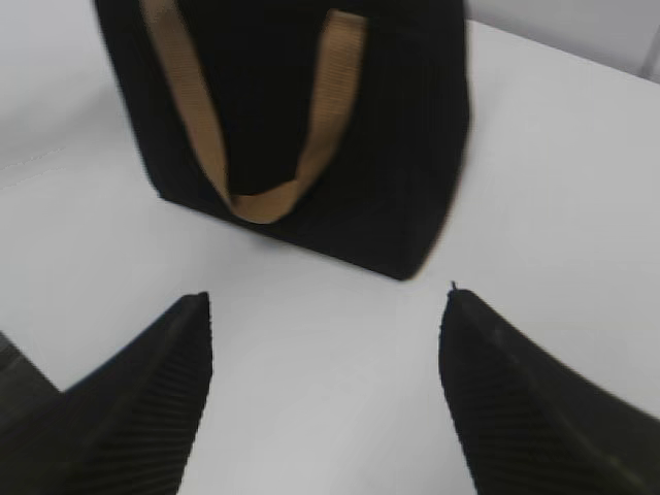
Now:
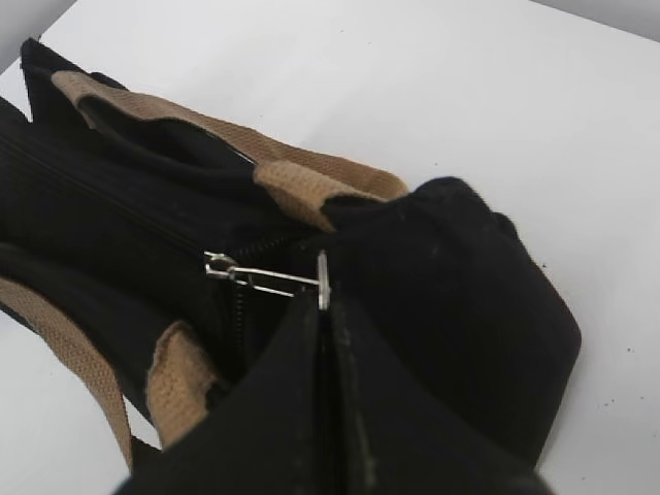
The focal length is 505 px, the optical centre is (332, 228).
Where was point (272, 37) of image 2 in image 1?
out of view
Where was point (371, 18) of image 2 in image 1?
out of view
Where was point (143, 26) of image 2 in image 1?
out of view
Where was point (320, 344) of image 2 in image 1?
on the gripper
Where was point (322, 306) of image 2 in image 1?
on the gripper
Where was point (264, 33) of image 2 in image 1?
out of view
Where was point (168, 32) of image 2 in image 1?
out of view
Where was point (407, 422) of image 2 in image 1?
on the gripper
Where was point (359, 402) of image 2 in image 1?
on the gripper
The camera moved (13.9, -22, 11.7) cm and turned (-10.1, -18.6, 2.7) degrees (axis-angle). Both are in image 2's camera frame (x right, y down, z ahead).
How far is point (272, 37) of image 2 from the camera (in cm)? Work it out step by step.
Same point in image 1: out of view, so can't triangulate
Depth ≈ 44.8 cm
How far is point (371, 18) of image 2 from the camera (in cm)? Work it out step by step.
Same point in image 1: out of view, so can't triangulate
Depth ≈ 41.9 cm
